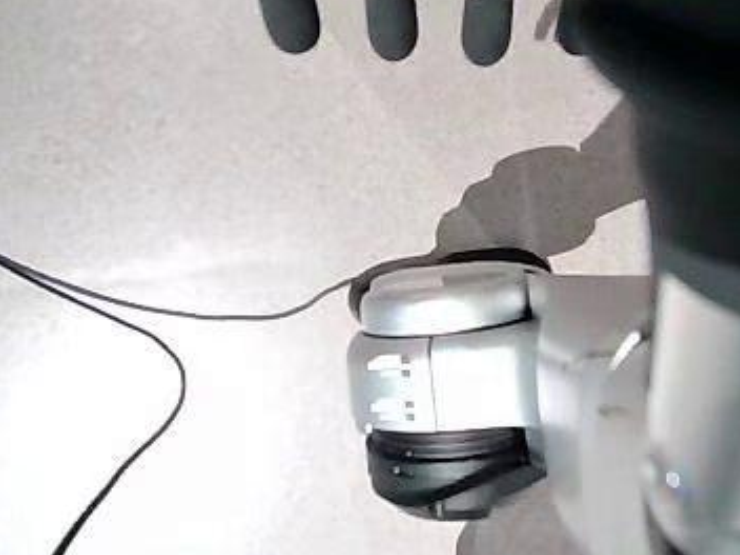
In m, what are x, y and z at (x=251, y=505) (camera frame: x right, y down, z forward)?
(-0.106, 0.208, 0.615)

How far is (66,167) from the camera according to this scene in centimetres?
65.0

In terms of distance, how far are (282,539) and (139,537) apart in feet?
0.406

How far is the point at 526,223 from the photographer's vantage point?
64.9 centimetres

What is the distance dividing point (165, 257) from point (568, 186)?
0.405m

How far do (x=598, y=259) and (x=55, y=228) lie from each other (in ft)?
1.717

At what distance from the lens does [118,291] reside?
2.087 feet

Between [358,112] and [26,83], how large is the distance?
12.27 inches

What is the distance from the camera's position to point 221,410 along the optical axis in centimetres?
62.3

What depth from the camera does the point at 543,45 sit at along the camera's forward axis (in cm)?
66.4

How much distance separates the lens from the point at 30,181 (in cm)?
64.8

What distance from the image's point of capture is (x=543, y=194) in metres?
0.653

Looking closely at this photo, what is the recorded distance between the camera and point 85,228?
643mm

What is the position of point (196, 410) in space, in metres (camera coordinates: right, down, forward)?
(-0.157, 0.122, 0.623)

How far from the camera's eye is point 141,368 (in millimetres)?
625

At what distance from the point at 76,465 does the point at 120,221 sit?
223 mm

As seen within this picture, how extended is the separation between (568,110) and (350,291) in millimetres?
295

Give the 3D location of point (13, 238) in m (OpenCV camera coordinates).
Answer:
(-0.323, -0.037, 0.642)
